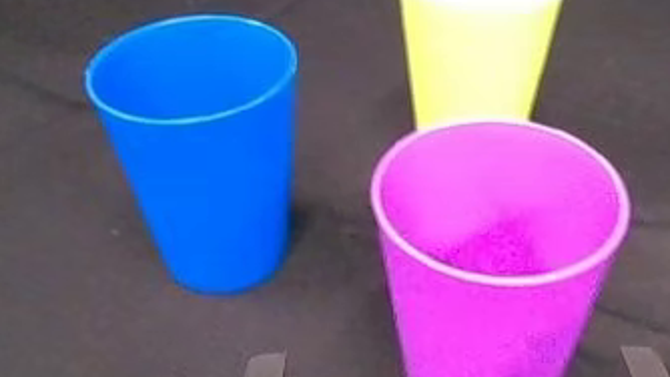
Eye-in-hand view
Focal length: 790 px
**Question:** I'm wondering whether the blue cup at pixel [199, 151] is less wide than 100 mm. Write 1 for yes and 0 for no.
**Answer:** 1

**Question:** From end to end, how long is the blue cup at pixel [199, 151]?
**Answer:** 9.4 cm

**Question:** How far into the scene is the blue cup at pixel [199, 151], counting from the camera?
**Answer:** 22.7 cm

